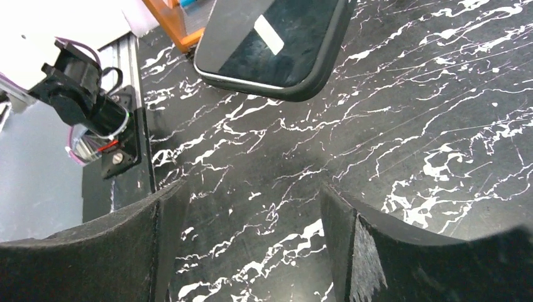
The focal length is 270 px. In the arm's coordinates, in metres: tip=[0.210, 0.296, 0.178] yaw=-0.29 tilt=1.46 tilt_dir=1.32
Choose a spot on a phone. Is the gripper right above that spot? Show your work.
Phone: pixel (269, 45)
Spot straight below the gripper: (310, 252)
Offset right in the image ~ 0.028 m, after correcting for the viewing angle (in raw pixels, the point is left of the landing spot)
Offset up in the image ~ 0.038 m
Image right, in the arm's axes = (cos(yaw), sin(yaw)) = (cos(-0.29), sin(-0.29)) = (0.958, -0.286)
Image up, in the arm's axes = (-sin(yaw), cos(yaw)) = (0.286, 0.958)
Move = offset right * image right + offset up * image up = 0.028 * (0.958, -0.286) + 0.038 * (0.286, 0.958) = (0.038, 0.028) m
Goal = tip + move = (0.210, 0.296) + (0.038, 0.028) = (0.248, 0.324) m
Distance to move = sqrt(0.038**2 + 0.028**2) = 0.047 m
Lined up (within 0.02 m)? 0.047 >= 0.02, so no
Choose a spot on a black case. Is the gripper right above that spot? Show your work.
Black case: pixel (304, 90)
Spot straight below the gripper: (310, 252)
Offset right in the image ~ 0.041 m, after correcting for the viewing angle (in raw pixels, the point is left of the landing spot)
Offset up in the image ~ 0.012 m
Image right, in the arm's axes = (cos(yaw), sin(yaw)) = (cos(-0.29), sin(-0.29)) = (0.958, -0.286)
Image up, in the arm's axes = (-sin(yaw), cos(yaw)) = (0.286, 0.958)
Move = offset right * image right + offset up * image up = 0.041 * (0.958, -0.286) + 0.012 * (0.286, 0.958) = (0.043, 0.000) m
Goal = tip + move = (0.210, 0.296) + (0.043, 0.000) = (0.253, 0.296) m
Distance to move = sqrt(0.043**2 + 0.000**2) = 0.043 m
Lined up (within 0.02 m)? 0.043 >= 0.02, so no
